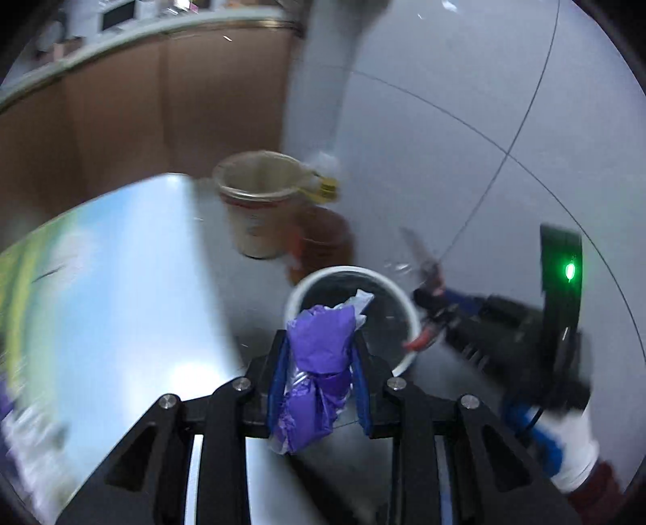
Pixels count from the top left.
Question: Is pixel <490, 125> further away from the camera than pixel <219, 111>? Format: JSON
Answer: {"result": false}

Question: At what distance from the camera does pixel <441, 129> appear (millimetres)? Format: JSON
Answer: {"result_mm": 332}

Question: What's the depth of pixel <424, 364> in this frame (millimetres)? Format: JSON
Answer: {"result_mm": 466}

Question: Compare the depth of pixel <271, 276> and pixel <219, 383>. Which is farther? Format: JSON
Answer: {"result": "pixel <271, 276>"}

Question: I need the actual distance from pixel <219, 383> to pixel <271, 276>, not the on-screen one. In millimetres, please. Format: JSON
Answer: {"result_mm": 634}

